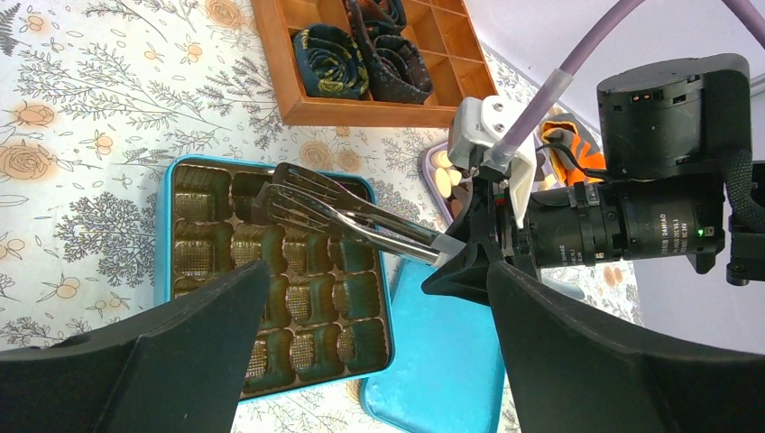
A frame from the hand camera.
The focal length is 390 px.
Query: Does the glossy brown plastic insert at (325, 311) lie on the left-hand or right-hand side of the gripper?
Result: Left for the glossy brown plastic insert at (325, 311).
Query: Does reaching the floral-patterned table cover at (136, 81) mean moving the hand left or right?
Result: Hmm, left.
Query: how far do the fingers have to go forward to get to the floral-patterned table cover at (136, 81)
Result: Around 9.0 in to go.
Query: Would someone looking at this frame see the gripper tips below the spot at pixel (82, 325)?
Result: No.
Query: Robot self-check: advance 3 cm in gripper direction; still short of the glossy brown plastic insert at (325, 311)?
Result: yes
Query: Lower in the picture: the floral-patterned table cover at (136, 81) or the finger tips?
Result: In the picture, the finger tips appear lower than the floral-patterned table cover at (136, 81).
